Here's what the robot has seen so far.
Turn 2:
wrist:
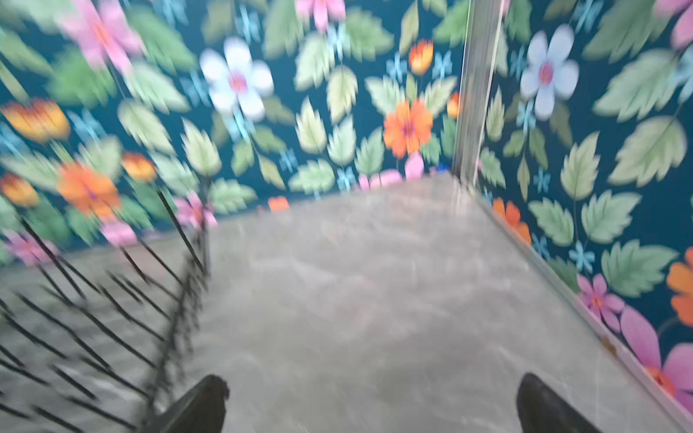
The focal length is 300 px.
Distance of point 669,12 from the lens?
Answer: 8.3 in
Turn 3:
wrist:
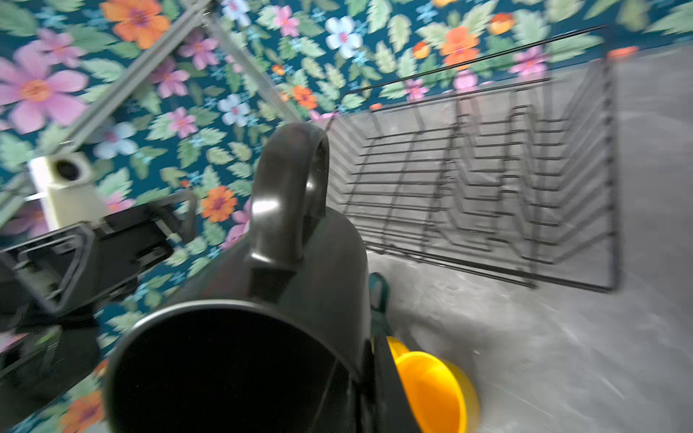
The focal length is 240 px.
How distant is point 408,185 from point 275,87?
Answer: 24.1 in
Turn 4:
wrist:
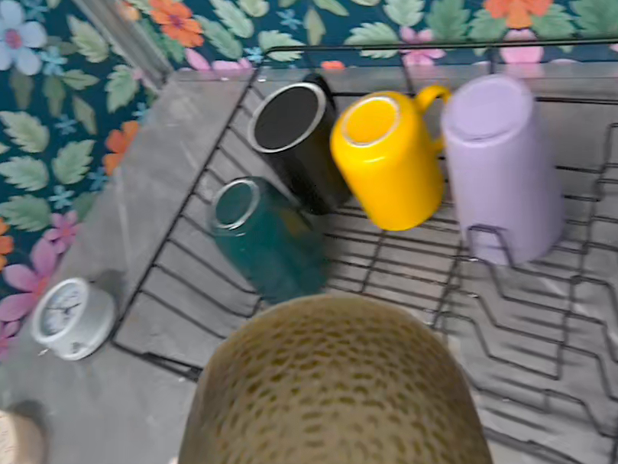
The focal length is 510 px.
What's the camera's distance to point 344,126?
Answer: 17.6 in
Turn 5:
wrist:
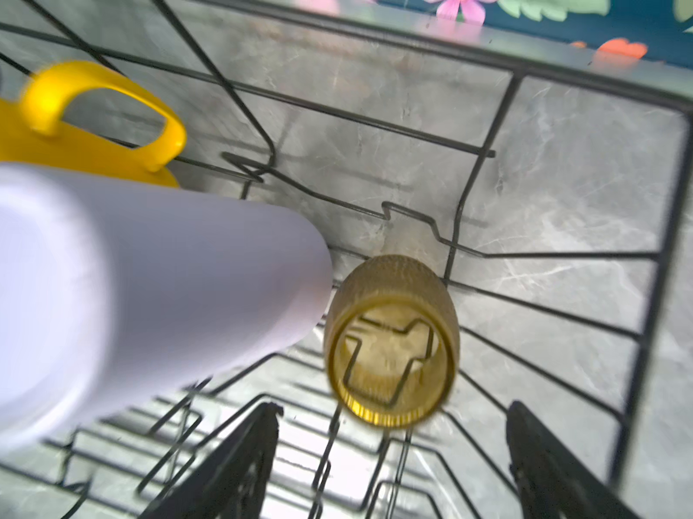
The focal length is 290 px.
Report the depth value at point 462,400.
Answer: 7.9 in
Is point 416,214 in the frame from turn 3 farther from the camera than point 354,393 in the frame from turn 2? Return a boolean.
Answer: true
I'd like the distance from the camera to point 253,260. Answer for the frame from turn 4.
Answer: 17.3 in
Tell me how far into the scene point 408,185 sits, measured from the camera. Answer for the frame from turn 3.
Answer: 19.2 in
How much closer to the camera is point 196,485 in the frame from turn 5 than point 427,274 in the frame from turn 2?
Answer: 11.2 in
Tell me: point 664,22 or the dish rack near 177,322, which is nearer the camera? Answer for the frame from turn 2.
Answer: point 664,22
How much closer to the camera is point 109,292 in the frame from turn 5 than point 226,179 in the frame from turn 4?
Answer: 24.1 in
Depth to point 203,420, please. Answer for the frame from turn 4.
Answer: 3.7 in
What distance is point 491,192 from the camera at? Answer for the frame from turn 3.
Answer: 15.6 in
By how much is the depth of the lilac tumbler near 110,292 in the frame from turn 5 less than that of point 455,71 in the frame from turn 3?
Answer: 19.0 in
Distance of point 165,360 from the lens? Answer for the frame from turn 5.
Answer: 3.3 in
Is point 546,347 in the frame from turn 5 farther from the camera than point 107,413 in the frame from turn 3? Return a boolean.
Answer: true
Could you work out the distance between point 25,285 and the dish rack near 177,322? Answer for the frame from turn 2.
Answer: 10.3 in
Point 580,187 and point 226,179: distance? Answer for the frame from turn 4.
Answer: 16.4 in
